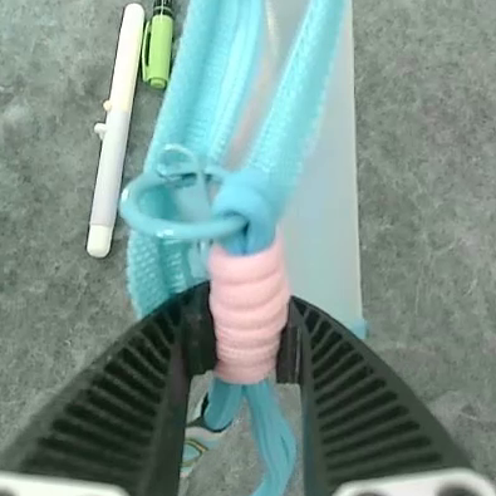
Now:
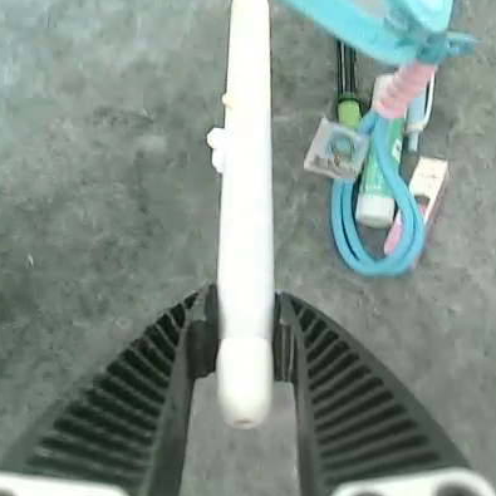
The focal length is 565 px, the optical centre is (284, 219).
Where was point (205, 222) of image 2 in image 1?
[90, 176]
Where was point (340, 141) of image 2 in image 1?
moved
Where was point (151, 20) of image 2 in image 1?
out of view
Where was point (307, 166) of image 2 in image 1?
moved
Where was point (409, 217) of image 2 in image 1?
moved
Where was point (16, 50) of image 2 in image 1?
out of view
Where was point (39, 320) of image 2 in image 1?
out of view
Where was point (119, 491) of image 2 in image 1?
on the gripper
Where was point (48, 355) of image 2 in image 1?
out of view
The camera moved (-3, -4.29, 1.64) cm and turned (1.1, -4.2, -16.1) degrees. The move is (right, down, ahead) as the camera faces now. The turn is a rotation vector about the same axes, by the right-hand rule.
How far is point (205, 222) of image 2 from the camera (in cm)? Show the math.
Same point in image 1: (90, 176)
Lens distortion: small
With the camera's turn undone = (90, 176) rotated by (-1.1, 4.2, 16.1) degrees = (152, 142)
Disparity in y = 142 - 222 = -80 px
Pixels from centre = 142 - 219 = -77 px
Depth = (focal length * move down - pixels from centre * move ahead) / disparity = (565 * (-4.29) - (-77) * 1.64) / (-80) = (-2423.85 - (-126.28)) / (-80) = -2297.57 / (-80) = 28.7 cm
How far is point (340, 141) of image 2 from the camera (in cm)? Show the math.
Same point in image 1: it moved, so can't triangulate
Depth: about 29.6 cm
